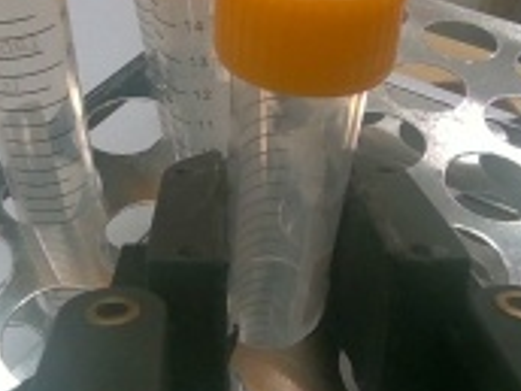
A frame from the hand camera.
Q: is the spot at [437, 53] further away than 8 cm from cam
A: yes
Q: checking depth order, the metal rack at [516, 180] or the spot at [19, 83] nearer the camera? Reply in plain English.
A: Pretty sure it's the spot at [19, 83].
Q: please estimate depth for the spot at [298, 210]
Reply in plain English.
A: About 8.2 cm.
Q: depth of the spot at [207, 283]
Reply in plain English.
A: Approximately 7.6 cm.
Q: Tell me if the spot at [398, 238] is farther away than the spot at [128, 80].
A: no
Q: Give the depth of the spot at [259, 246] relative to the camera. Reply in plain English.
A: 8.6 cm or so.
